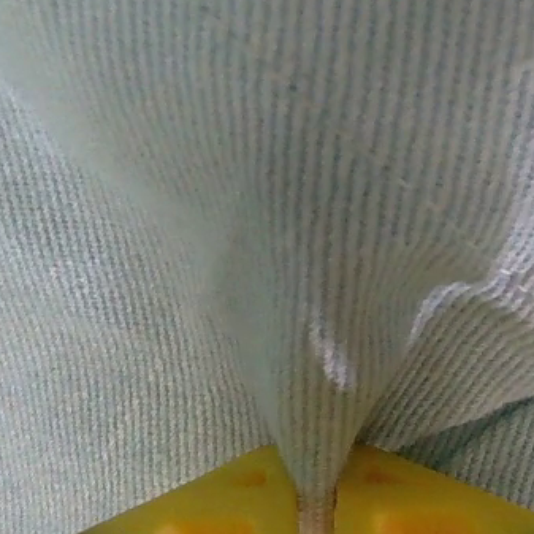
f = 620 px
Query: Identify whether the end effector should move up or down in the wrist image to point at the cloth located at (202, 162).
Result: Up.
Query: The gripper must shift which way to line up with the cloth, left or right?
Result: Left.
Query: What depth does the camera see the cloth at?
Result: 7.1 cm.
